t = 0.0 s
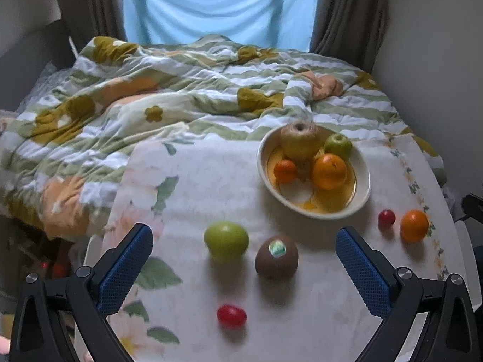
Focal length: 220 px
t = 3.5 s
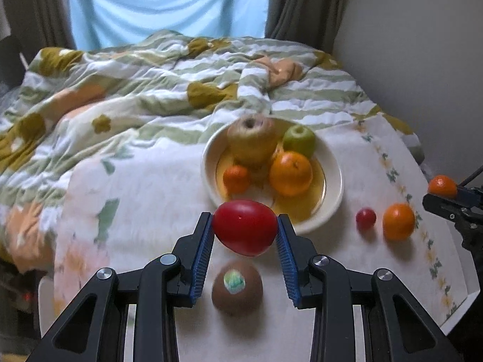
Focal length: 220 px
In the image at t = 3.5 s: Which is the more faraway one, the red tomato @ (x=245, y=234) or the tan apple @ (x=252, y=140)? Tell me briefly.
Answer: the tan apple
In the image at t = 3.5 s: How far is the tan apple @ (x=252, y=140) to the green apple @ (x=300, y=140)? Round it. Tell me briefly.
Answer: approx 7 cm
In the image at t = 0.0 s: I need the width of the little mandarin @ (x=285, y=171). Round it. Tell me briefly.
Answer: About 4 cm, judging by the image.
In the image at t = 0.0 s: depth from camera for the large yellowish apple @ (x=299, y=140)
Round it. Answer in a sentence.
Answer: I'd say 33 cm.
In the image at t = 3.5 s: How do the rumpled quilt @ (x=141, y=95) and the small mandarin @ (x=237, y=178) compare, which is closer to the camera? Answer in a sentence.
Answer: The small mandarin is closest.
